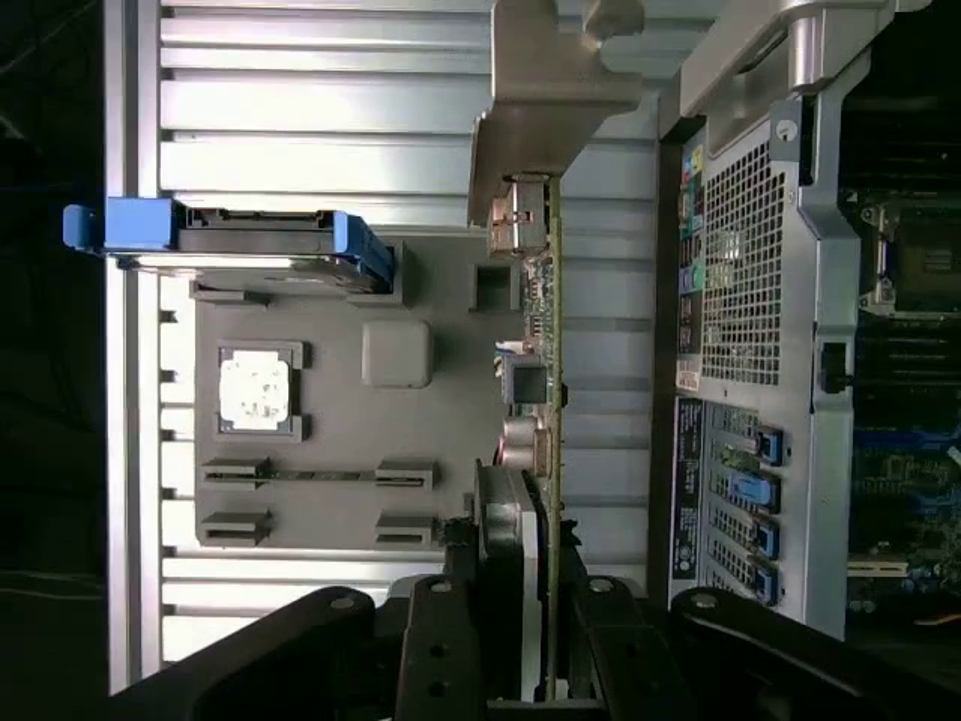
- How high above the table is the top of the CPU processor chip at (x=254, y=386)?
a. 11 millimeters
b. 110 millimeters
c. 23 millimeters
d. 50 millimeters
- c
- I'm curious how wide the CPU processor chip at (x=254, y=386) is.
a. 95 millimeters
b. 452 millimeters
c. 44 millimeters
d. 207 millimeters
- c
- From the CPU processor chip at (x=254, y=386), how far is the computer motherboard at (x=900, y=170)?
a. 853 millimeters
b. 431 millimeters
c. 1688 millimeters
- b
